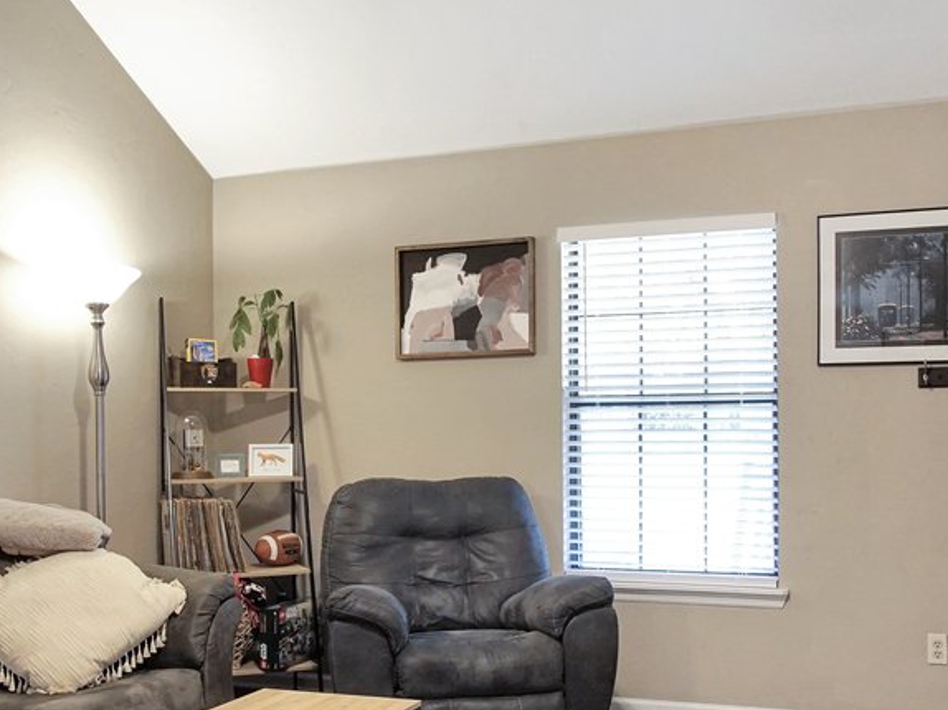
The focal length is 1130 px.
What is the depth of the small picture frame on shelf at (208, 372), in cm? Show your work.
Opposite edges: (167, 371), (240, 374)
Physical span ~ 30.2 cm
Span in the image = sqrt((240 - 167)**2 + (374 - 371)**2) = 73 px
Distance from the camera = focal length * physical span / span in the image = 1130 * 30.2 / 73 = 467.5 cm
